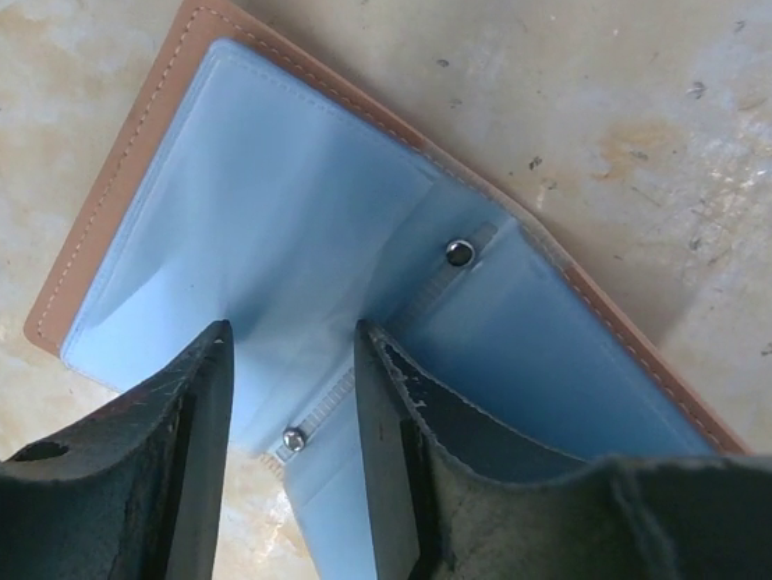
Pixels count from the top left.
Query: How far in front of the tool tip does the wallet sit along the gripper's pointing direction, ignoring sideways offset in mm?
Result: 13 mm
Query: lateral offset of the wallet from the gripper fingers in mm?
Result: Left by 2 mm
